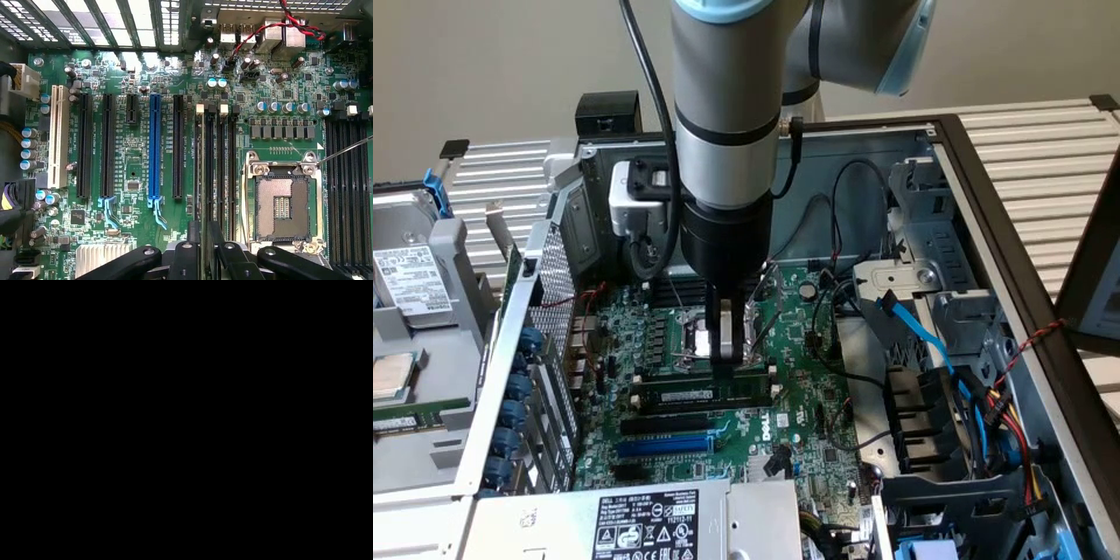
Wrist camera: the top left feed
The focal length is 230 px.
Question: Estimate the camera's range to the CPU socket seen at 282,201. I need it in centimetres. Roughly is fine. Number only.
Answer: 21

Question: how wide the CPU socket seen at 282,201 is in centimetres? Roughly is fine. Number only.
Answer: 5

